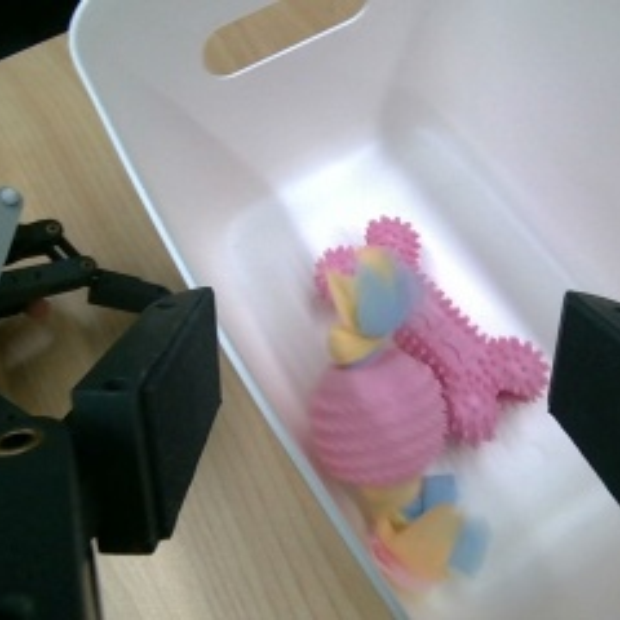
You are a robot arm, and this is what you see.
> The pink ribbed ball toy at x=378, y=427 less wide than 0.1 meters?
Yes
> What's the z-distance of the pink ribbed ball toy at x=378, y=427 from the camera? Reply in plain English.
It's roughly 0.222 meters from the lens.
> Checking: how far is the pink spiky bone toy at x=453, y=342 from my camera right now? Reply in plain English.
Maybe 0.249 meters.
